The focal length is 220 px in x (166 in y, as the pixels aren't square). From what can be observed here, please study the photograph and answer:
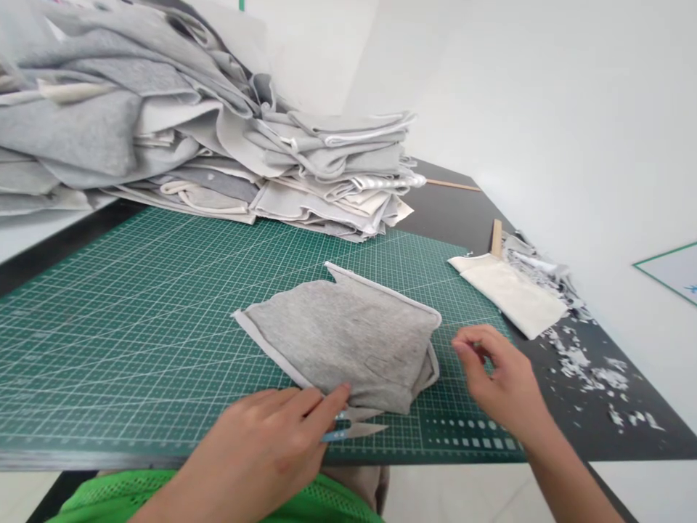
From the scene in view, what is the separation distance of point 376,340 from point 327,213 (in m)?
0.26

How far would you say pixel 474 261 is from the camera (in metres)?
0.47

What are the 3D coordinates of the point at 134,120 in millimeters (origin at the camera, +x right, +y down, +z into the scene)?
(-248, -217, 258)

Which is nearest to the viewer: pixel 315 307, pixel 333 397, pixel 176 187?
pixel 333 397

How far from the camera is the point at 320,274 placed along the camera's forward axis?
0.34 metres

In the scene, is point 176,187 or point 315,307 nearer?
point 315,307

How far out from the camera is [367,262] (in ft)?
1.29

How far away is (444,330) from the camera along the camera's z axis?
33.1 cm

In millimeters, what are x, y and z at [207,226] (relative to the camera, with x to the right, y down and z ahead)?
(-214, -70, 340)

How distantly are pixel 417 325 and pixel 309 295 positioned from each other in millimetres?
154

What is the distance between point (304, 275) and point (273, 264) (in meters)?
0.05

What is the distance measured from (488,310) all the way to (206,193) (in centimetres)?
53.4

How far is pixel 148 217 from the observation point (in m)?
0.32

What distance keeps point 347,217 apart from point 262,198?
0.14 meters

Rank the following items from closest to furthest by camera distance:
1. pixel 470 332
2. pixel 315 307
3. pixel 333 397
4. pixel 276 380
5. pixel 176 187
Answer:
pixel 333 397, pixel 276 380, pixel 470 332, pixel 315 307, pixel 176 187

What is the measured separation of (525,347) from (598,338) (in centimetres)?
23.8

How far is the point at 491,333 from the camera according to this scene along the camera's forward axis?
9.78 inches

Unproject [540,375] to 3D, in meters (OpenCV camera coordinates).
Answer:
(0.292, 0.229, 0.337)

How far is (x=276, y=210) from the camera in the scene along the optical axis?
14.44 inches

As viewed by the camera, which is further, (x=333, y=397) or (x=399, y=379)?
(x=399, y=379)

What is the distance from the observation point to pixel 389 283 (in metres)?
0.37

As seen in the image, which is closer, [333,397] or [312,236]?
[333,397]

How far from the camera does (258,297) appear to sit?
0.28m
